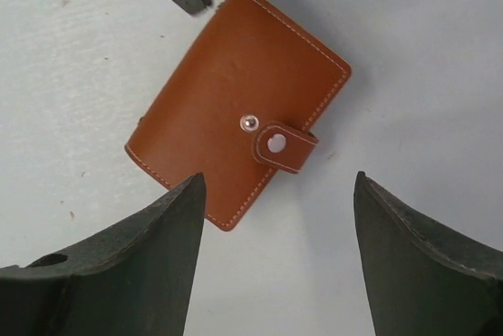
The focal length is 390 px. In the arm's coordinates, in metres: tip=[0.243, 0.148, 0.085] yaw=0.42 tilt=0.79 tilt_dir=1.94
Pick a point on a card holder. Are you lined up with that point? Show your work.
Card holder: at (258, 78)
Going straight down, the gripper lands at: (274, 165)
Gap right in the image ≈ -0.007 m
Gap up in the image ≈ 0.043 m
Image right, in the arm's axes = (cos(yaw), sin(yaw)) = (cos(0.42), sin(0.42)) = (0.913, 0.408)
Image up, in the arm's axes = (-sin(yaw), cos(yaw)) = (-0.408, 0.913)
Move = gap right · image right + gap up · image up = -0.007 · (0.913, 0.408) + 0.043 · (-0.408, 0.913) = (-0.024, 0.036) m
Goal = tip + move = (0.243, 0.148) + (-0.024, 0.036) = (0.219, 0.184) m
Length of the move = √((-0.024)² + 0.036²) = 0.043 m
Lined up (within 0.02 m)? 0.043 ≥ 0.02, so no
